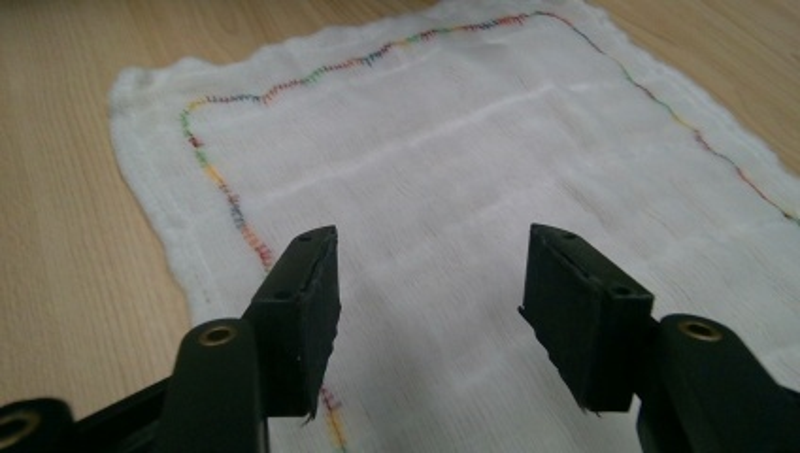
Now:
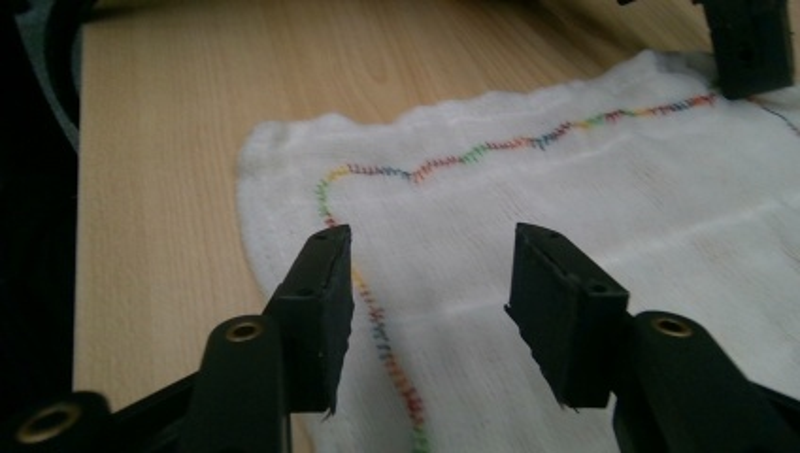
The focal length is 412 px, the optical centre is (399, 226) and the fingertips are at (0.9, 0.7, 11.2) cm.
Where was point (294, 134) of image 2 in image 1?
[156, 79]
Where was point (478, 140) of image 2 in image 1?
[316, 65]
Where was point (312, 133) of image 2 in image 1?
[172, 75]
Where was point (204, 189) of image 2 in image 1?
[79, 129]
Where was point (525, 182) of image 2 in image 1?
[357, 91]
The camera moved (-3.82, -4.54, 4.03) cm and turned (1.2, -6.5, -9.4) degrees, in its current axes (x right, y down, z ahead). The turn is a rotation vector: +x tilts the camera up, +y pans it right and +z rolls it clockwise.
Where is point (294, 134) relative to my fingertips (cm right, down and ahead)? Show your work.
Match in image 1: (156, 79)
Lens distortion: small
With the camera's turn undone = (156, 79) rotated by (-1.2, 6.5, 9.4) degrees = (241, 65)
Disparity in y = 65 - 134 = -69 px
Pixels from centre = 65 - 226 = -161 px
Depth = (focal length * move down - pixels from centre * move ahead) / disparity = (412 * (-4.54) - (-161) * 4.03) / (-69) = (-1870.48 - (-648.83)) / (-69) = -1221.65 / (-69) = 17.7 cm
Right of the camera = (x - centre x) * depth / focal length = (294 - 399) * 17.7 / 412 = -4.5 cm
Down from the camera = (y - centre y) * depth / focal length = (134 - 226) * 17.7 / 412 = -4.0 cm
From the fingertips = (right, down, depth) - fingertips = (-4.5, -4.0, 17.7) - (0.9, 0.7, 11.2) = (-5.4, -4.7, 6.5) cm
Would closing now pinch that exact spot? no
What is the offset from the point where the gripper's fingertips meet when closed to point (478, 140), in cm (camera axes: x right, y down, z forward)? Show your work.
Match in image 1: (316, 65)
Lens distortion: small
With the camera's turn undone = (316, 65) rotated by (-1.2, 6.5, 9.4) degrees = (390, 69)
Disparity in x = 390 - 478 = -88 px
Pixels from centre = 390 - 399 = -9 px
Depth = (focal length * move right - pixels from centre * move ahead) / disparity = (412 * (-3.82) - (-9) * 4.03) / (-88) = (-1573.84 - (-36.27)) / (-88) = -1537.57 / (-88) = 17.5 cm
Right of the camera = (x - centre x) * depth / focal length = (478 - 399) * 17.5 / 412 = 3.4 cm
Down from the camera = (y - centre y) * depth / focal length = (140 - 226) * 17.5 / 412 = -3.7 cm
From the fingertips = (right, down, depth) - fingertips = (3.4, -3.7, 17.5) - (0.9, 0.7, 11.2) = (2.5, -4.4, 6.3) cm
Would closing now pinch that exact spot? no
